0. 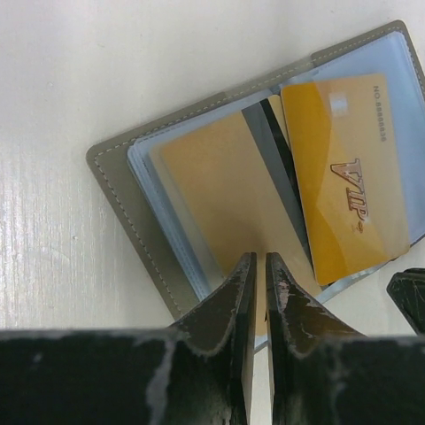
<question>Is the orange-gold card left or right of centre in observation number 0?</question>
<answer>right</answer>
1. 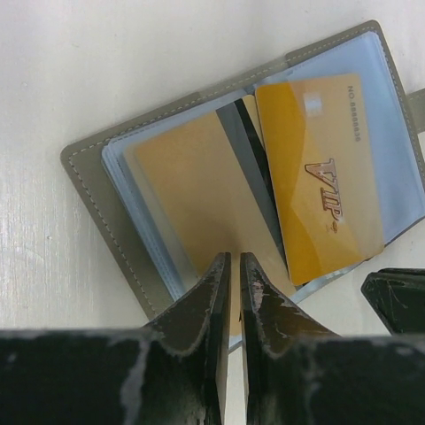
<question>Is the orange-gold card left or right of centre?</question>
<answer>right</answer>
